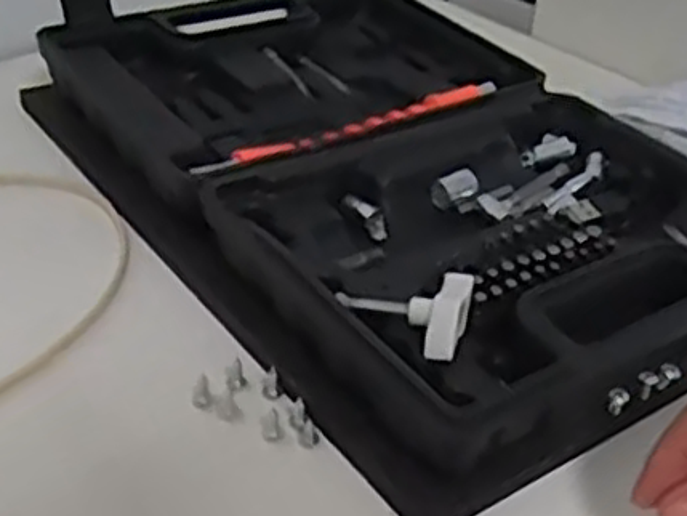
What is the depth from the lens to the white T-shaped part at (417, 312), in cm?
34.4
